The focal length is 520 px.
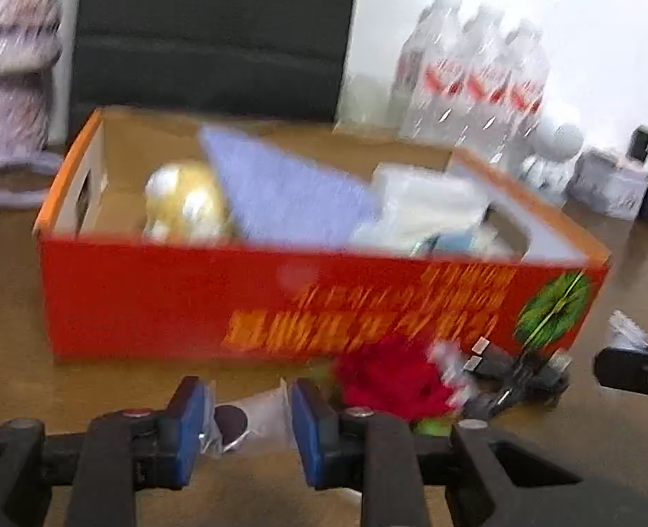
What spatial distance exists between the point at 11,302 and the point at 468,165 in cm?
38.4

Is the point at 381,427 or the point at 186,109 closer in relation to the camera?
the point at 381,427

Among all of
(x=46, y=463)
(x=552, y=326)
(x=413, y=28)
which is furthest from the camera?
(x=413, y=28)

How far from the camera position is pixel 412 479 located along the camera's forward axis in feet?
0.258

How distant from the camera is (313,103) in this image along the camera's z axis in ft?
1.552

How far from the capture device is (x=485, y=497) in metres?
0.074

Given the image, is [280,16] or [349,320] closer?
[349,320]

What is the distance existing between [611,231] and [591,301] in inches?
15.18

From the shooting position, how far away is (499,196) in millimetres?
413

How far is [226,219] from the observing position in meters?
0.264

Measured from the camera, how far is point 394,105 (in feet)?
1.947

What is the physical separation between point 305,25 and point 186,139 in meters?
0.154

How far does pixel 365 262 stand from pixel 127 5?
33.0 centimetres

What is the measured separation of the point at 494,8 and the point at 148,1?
0.398 m

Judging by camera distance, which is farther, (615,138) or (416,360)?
(615,138)

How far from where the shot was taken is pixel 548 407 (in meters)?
0.272

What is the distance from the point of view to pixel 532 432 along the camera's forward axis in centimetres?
25.1

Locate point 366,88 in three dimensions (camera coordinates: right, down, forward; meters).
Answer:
(0.053, -0.203, 0.585)

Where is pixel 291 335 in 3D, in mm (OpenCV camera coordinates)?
(-16, 35, 251)

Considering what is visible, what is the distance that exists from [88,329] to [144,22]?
0.309 meters

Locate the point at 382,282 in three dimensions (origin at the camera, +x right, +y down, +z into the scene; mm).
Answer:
(28, 9, 248)

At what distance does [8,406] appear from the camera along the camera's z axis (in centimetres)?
19.2

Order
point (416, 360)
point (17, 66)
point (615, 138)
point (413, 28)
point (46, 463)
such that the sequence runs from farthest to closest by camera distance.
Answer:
point (615, 138) > point (413, 28) > point (17, 66) > point (416, 360) > point (46, 463)
